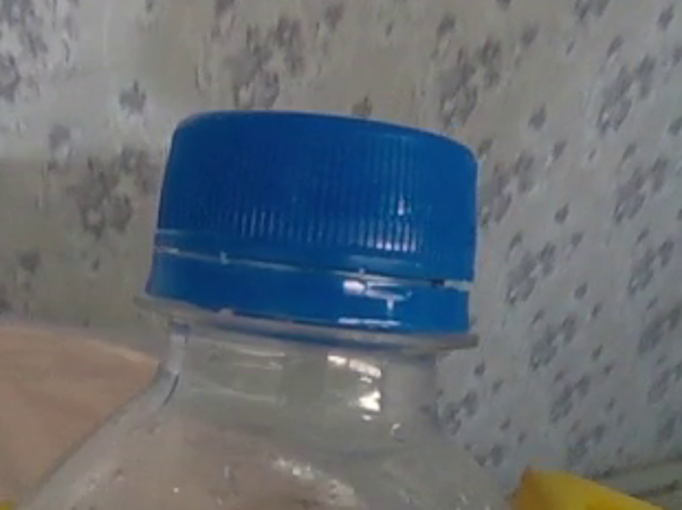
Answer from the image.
Prompt: Would you mind estimating how wide the blue cap at (300,216) is?
Response: 1.8 cm

Prompt: What is the maximum extent of the blue cap at (300,216)?
A) 3.0 cm
B) 1.4 cm
C) 6.5 cm
D) 0.6 cm
Response: A) 3.0 cm

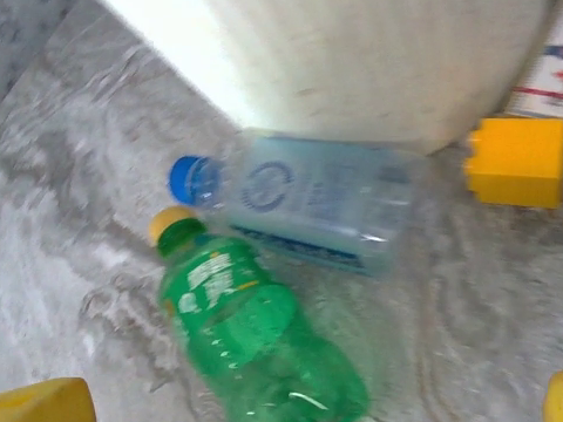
Prompt: Would you mind estimating how wide the blue-capped bottle at (330,203) is?
A) 11.3 cm
B) 5.8 cm
Response: B) 5.8 cm

